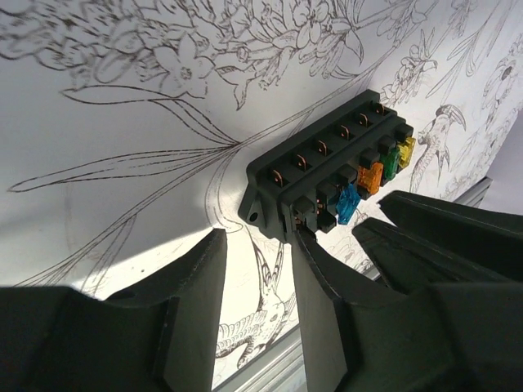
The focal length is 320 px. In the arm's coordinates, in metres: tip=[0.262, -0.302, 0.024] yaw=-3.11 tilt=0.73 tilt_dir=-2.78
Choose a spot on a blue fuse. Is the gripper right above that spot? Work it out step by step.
Blue fuse: pixel (347, 203)
Spot straight below the gripper: (226, 216)
Gap right in the picture ≈ 0.049 m
Gap up in the picture ≈ 0.004 m
Picture right, in the arm's axes = (cos(yaw), sin(yaw)) = (cos(-3.11), sin(-3.11)) = (-1.000, -0.032)
Picture up, in the arm's axes = (-sin(yaw), cos(yaw)) = (0.032, -1.000)
Move = gap right × picture right + gap up × picture up = 0.049 × (-1.000, -0.032) + 0.004 × (0.032, -1.000) = (-0.049, -0.006) m
Target = tip + move = (0.262, -0.302) + (-0.049, -0.006) = (0.213, -0.308) m
Distance to move = √((-0.049)² + (-0.006)²) = 0.049 m
Lined up (within 0.02 m)? 0.049 ≥ 0.02, so no
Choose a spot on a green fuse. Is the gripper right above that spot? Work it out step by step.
Green fuse: pixel (391, 159)
Spot straight below the gripper: (226, 216)
Gap right in the picture ≈ 0.087 m
Gap up in the picture ≈ 0.015 m
Picture right, in the arm's axes = (cos(yaw), sin(yaw)) = (cos(-3.11), sin(-3.11)) = (-1.000, -0.032)
Picture up, in the arm's axes = (-sin(yaw), cos(yaw)) = (0.032, -1.000)
Move = gap right × picture right + gap up × picture up = 0.087 × (-1.000, -0.032) + 0.015 × (0.032, -1.000) = (-0.087, -0.018) m
Target = tip + move = (0.262, -0.302) + (-0.087, -0.018) = (0.175, -0.320) m
Distance to move = √((-0.087)² + (-0.018)²) = 0.089 m
Lined up (within 0.02 m)? 0.089 ≥ 0.02, so no
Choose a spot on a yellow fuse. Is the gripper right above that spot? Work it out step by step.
Yellow fuse: pixel (405, 147)
Spot straight below the gripper: (226, 216)
Gap right in the picture ≈ 0.099 m
Gap up in the picture ≈ 0.018 m
Picture right, in the arm's axes = (cos(yaw), sin(yaw)) = (cos(-3.11), sin(-3.11)) = (-1.000, -0.032)
Picture up, in the arm's axes = (-sin(yaw), cos(yaw)) = (0.032, -1.000)
Move = gap right × picture right + gap up × picture up = 0.099 × (-1.000, -0.032) + 0.018 × (0.032, -1.000) = (-0.098, -0.021) m
Target = tip + move = (0.262, -0.302) + (-0.098, -0.021) = (0.164, -0.323) m
Distance to move = √((-0.098)² + (-0.021)²) = 0.100 m
Lined up (within 0.02 m)? 0.100 ≥ 0.02, so no
